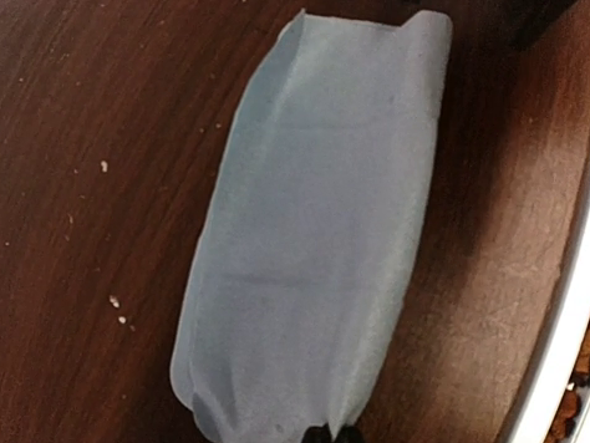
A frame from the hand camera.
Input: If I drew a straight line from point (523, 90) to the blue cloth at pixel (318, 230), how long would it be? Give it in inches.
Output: About 3.1 in
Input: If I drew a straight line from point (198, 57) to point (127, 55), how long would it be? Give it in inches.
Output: About 1.5 in
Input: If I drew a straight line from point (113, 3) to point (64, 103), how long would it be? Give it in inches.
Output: About 2.2 in
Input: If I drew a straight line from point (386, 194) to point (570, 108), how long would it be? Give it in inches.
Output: About 2.7 in
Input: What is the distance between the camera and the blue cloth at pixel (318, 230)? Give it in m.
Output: About 0.116 m
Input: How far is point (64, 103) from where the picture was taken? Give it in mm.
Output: About 162 mm
